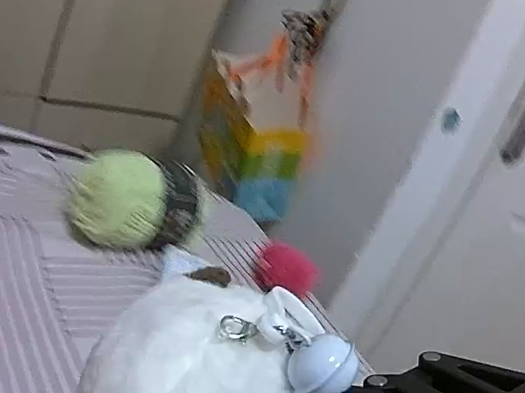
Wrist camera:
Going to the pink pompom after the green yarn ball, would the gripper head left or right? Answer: right
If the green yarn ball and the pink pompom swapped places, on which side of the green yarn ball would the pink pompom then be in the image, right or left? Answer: left
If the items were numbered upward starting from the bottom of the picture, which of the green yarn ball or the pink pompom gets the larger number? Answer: the green yarn ball
